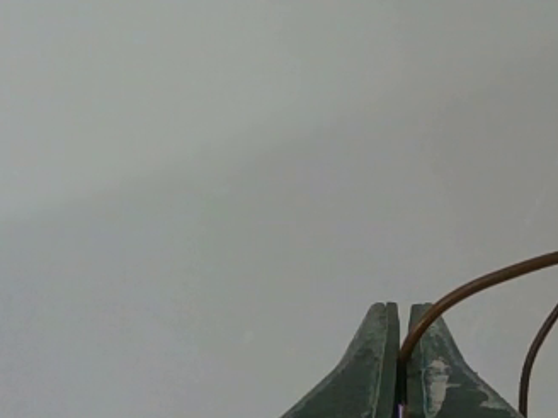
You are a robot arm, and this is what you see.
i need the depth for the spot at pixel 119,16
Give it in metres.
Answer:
0.470 m
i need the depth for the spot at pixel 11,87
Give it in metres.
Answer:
0.492 m
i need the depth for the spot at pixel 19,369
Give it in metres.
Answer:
0.575 m
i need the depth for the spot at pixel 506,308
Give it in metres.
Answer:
0.537 m
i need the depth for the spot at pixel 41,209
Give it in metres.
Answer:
0.524 m
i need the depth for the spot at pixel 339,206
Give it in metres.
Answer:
0.513 m
